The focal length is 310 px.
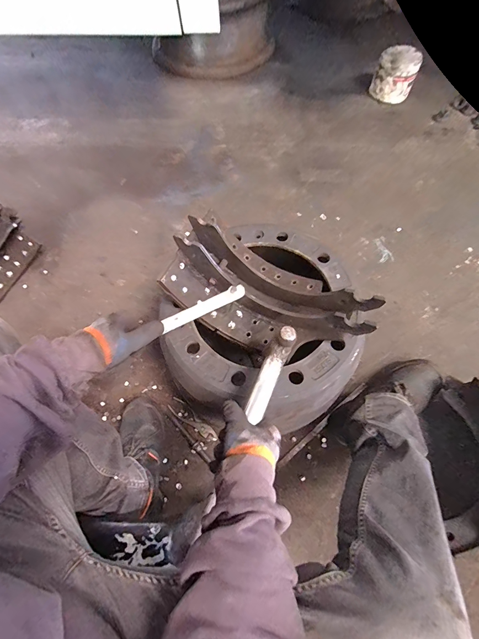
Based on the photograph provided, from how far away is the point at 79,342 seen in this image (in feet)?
1.328

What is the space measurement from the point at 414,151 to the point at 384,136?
0.443 feet

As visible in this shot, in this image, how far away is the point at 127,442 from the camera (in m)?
0.694

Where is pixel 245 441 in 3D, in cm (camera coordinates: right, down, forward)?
(0.7, 15.4, 39.6)

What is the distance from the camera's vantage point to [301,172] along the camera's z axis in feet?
3.780

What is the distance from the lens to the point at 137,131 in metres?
1.245

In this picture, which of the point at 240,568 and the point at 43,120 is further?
the point at 43,120

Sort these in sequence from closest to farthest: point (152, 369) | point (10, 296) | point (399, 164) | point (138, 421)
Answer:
point (138, 421) < point (152, 369) < point (10, 296) < point (399, 164)

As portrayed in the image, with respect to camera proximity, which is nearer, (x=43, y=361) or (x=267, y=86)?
(x=43, y=361)

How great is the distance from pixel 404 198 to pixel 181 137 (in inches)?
33.98

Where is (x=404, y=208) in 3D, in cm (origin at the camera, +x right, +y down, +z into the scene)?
(57.1, -38.3, 109.1)

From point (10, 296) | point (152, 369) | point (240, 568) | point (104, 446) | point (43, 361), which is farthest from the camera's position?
point (10, 296)

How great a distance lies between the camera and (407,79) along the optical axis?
1283 millimetres

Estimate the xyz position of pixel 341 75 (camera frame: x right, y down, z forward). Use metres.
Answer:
(0.462, -1.098, 1.419)

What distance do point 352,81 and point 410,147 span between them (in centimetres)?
44.6

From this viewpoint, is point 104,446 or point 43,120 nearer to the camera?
point 104,446

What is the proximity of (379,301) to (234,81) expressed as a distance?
54.21 inches

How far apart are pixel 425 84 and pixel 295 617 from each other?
1.860 meters

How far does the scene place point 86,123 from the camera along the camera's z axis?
1306mm

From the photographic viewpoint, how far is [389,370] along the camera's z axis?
2.577 ft

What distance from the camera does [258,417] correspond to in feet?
1.508

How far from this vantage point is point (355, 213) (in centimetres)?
108.2

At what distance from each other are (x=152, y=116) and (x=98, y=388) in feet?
3.684
